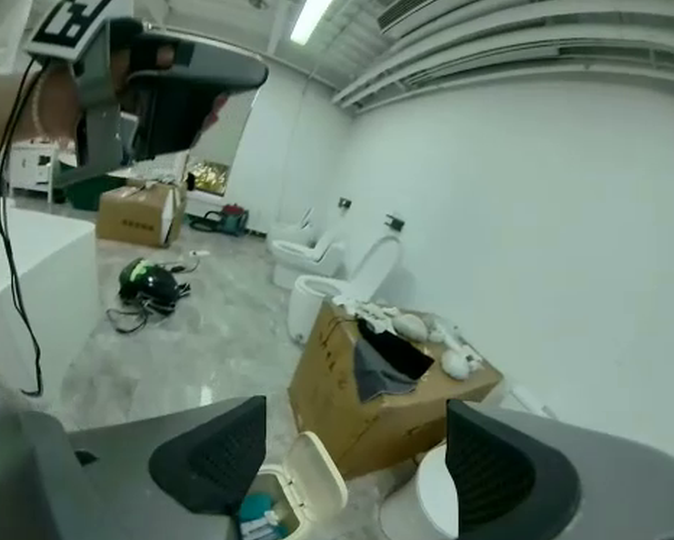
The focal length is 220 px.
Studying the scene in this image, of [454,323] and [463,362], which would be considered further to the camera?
[454,323]

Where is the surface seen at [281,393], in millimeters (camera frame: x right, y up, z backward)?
(-321, -680, -1093)

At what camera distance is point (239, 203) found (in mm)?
3374

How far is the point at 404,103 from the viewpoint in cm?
219.8

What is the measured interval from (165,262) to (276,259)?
1.09 meters

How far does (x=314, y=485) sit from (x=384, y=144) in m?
2.88

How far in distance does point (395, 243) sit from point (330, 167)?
99.76 inches

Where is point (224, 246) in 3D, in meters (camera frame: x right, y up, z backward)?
(-1.458, 0.320, -2.713)

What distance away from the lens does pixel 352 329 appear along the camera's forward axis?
0.77 metres

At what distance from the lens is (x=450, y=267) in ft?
4.26

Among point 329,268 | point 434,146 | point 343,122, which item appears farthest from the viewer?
point 343,122

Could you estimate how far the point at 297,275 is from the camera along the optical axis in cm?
226.5

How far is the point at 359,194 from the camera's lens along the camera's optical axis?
2.60 metres

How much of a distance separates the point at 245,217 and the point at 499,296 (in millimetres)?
3479

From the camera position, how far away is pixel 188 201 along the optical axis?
3.07 m

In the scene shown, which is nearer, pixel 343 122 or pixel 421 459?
pixel 421 459

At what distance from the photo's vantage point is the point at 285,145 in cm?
326.1

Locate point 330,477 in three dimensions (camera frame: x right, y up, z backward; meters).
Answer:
(-0.019, -0.397, -0.315)

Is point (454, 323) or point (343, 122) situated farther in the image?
point (343, 122)

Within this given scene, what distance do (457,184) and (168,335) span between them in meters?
2.13

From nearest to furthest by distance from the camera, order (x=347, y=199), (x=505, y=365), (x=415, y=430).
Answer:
1. (x=415, y=430)
2. (x=505, y=365)
3. (x=347, y=199)

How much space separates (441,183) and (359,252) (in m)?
1.07

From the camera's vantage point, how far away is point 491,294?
3.347 feet
